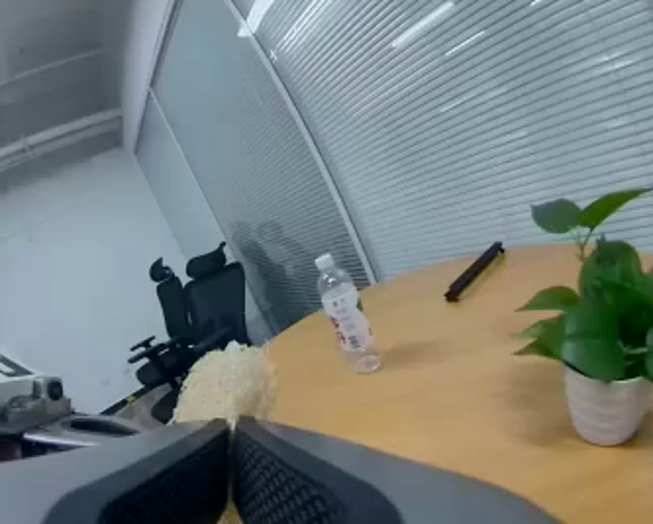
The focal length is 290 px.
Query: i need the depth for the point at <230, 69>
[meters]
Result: The point at <230, 69> sits 1.244 m from the camera.
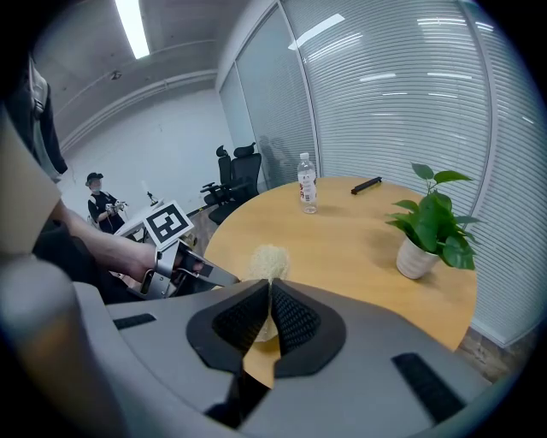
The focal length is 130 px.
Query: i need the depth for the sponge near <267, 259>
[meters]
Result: The sponge near <267, 259> sits 0.118 m from the camera.
